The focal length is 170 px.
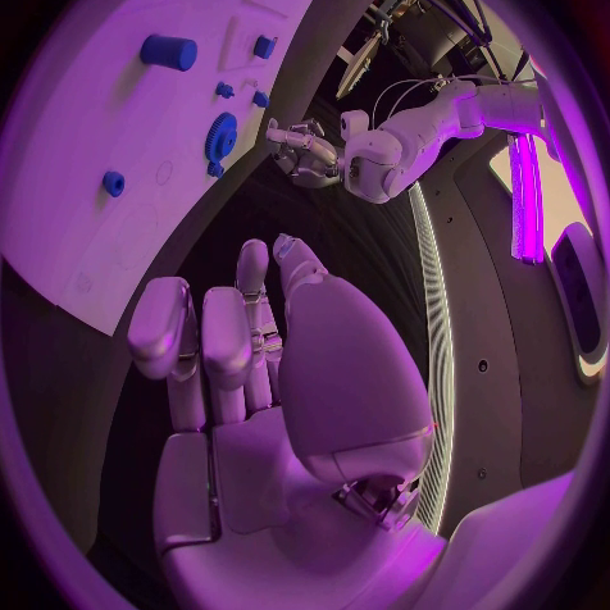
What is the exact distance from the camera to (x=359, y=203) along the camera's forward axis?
1219 millimetres

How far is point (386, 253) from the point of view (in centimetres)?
124.2

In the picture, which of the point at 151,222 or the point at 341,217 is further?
the point at 341,217

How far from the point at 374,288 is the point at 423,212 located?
1.91 m

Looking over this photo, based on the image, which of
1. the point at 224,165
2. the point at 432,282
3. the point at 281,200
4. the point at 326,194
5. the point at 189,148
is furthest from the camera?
the point at 432,282

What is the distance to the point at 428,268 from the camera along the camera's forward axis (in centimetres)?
161.2

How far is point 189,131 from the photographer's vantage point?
0.406 ft

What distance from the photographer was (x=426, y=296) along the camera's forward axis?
149.8cm

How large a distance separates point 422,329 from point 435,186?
206.8 cm

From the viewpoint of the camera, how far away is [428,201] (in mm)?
2040

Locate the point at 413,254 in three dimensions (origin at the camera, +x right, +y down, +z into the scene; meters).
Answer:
(1.160, -0.431, 1.618)

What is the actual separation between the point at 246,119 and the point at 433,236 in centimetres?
233.2

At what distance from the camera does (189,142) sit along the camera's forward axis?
0.14 metres

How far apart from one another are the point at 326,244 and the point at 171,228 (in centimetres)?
75.4

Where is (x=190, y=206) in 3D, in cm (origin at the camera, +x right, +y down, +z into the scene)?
(-17.9, -12.3, 21.8)

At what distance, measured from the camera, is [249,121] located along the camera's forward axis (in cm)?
23.2

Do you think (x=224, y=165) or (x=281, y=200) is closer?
(x=224, y=165)

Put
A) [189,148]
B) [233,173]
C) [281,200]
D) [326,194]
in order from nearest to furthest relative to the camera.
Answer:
[189,148] → [233,173] → [281,200] → [326,194]

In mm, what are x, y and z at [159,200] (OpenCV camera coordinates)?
(-163, -95, 139)

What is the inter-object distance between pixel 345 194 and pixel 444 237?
1.44 meters

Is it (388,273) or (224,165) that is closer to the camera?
(224,165)

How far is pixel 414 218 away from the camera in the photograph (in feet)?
6.86

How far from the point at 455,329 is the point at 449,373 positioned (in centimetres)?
32.1
